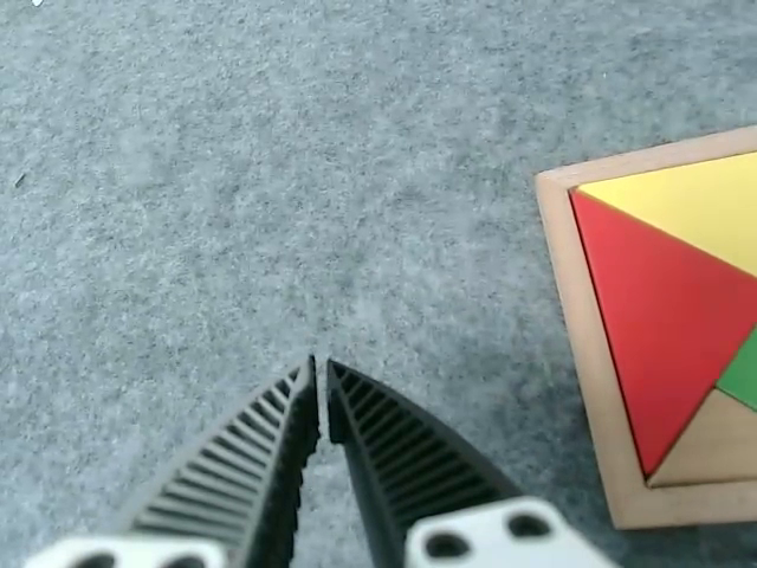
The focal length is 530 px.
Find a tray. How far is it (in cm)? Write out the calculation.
Pixel: (591, 356)
Edges: (645, 149), (670, 526)
Apparent span = √((670 - 645)² + (526 - 149)²) = 378 px
True span ≈ 12.0 cm
Depth = focal length · true span / apparent span = 530 · 12.0 / 378 = 16.8 cm
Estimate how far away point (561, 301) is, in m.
0.175
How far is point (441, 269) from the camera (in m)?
0.194
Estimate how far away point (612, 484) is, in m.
0.147
